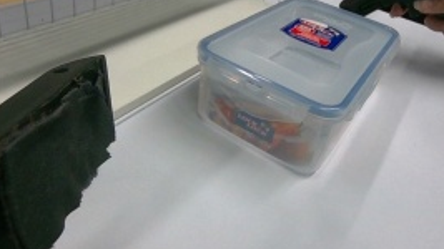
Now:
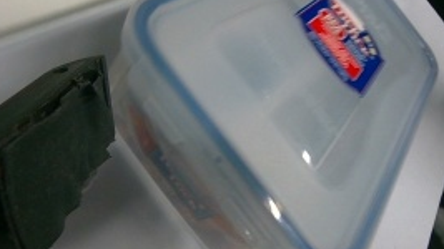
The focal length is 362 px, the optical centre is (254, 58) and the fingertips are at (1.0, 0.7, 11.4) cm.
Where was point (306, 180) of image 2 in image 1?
[311, 84]
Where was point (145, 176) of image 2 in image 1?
[237, 140]
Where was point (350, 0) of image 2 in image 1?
[315, 18]
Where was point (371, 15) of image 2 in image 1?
[333, 20]
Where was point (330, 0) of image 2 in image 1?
[300, 20]
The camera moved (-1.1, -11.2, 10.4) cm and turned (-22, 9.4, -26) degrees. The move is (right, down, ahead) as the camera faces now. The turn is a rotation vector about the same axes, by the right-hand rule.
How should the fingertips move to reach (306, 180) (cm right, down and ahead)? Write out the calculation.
Match in image 1: (311, 84)
Lens distortion: small
With the camera's turn undone = (311, 84) rotated by (22, -9.4, 26) degrees = (268, -44)
Disparity in y = -44 - 180 = -224 px
Pixels from centre = -44 - 58 = -102 px
Depth = (focal length * move down - pixels from centre * move ahead) / disparity = (362 * (-11.2) - (-102) * 10.4) / (-224) = (-4054.4 - (-1060.8)) / (-224) = -2993.6 / (-224) = 13.4 cm
Right of the camera = (x - centre x) * depth / focal length = (306 - 254) * 13.4 / 362 = 1.9 cm
Down from the camera = (y - centre y) * depth / focal length = (180 - 58) * 13.4 / 362 = 4.5 cm
Offset = (right, down, depth) - fingertips = (1.9, 4.5, 13.4) - (1.0, 0.7, 11.4) = (0.9, 3.8, 2.0) cm
Is that point where the fingertips would close? no
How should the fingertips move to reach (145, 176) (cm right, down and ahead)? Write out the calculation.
Match in image 1: (237, 140)
Lens distortion: small
With the camera's turn undone = (237, 140) rotated by (22, -9.4, 26) degrees = (175, -26)
Disparity in y = -26 - 176 = -202 px
Pixels from centre = -26 - 58 = -84 px
Depth = (focal length * move down - pixels from centre * move ahead) / disparity = (362 * (-11.2) - (-84) * 10.4) / (-202) = (-4054.4 - (-873.6)) / (-202) = -3180.8 / (-202) = 15.7 cm
Right of the camera = (x - centre x) * depth / focal length = (145 - 254) * 15.7 / 362 = -4.7 cm
Down from the camera = (y - centre y) * depth / focal length = (176 - 58) * 15.7 / 362 = 5.1 cm
Offset = (right, down, depth) - fingertips = (-4.7, 5.1, 15.7) - (1.0, 0.7, 11.4) = (-5.7, 4.4, 4.3) cm
Is that point where the fingertips would close? no
